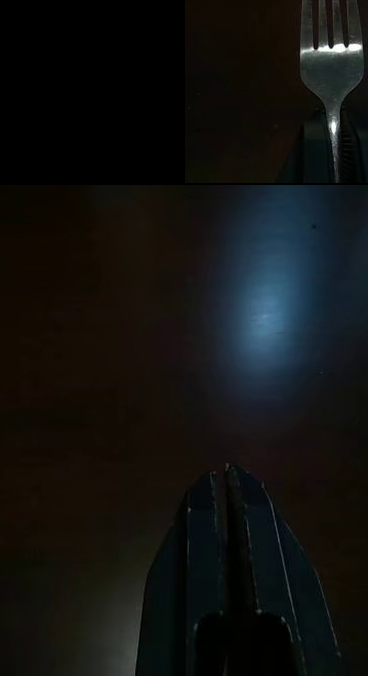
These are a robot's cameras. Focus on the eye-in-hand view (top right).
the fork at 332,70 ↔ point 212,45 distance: 145 mm
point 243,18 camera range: 262 mm
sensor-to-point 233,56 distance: 233 mm
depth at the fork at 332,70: 117 mm
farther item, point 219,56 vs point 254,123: point 219,56
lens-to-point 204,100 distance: 208 mm
